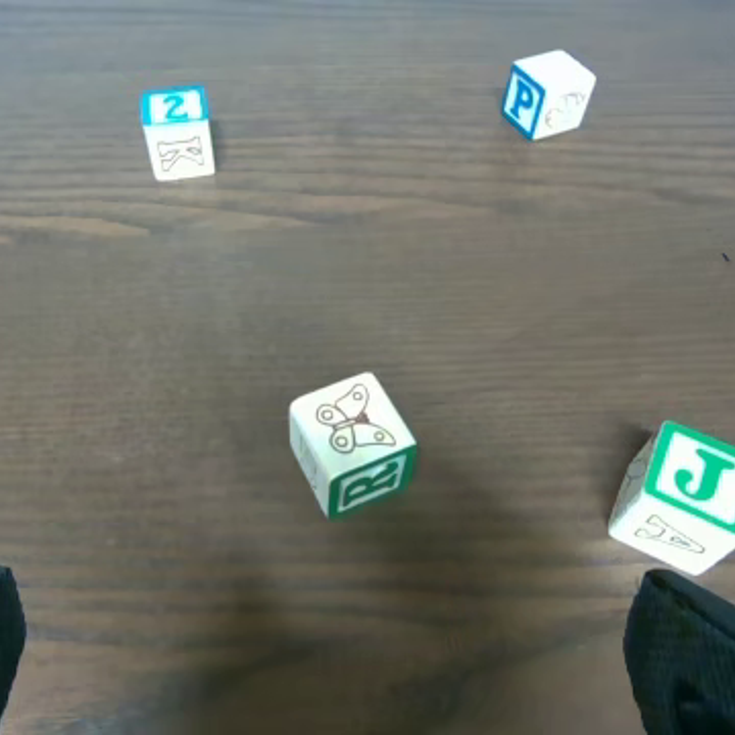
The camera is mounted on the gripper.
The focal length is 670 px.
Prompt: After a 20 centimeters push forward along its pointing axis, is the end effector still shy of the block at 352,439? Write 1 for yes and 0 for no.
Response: 0

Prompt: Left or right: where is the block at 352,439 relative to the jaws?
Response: Should be right.

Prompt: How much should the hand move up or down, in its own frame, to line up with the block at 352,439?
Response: Go 3.5 centimeters down.

